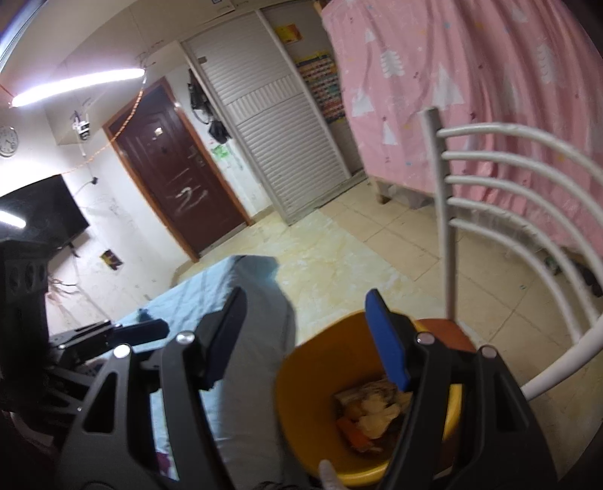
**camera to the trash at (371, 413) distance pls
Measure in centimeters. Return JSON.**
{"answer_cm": 30.2}

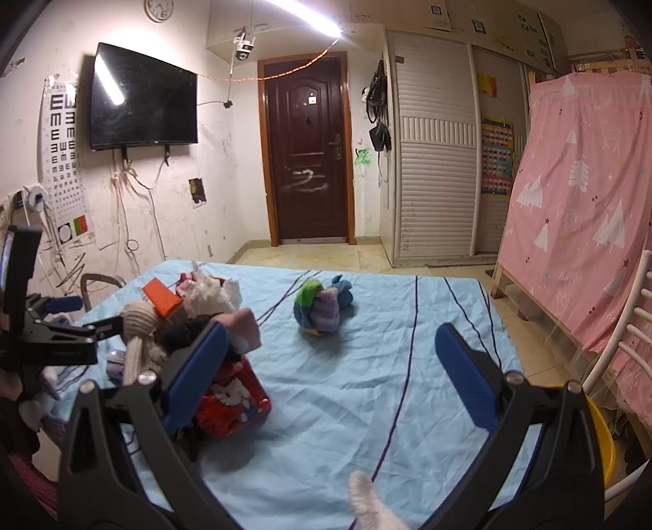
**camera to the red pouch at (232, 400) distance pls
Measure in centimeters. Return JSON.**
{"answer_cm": 13.8}

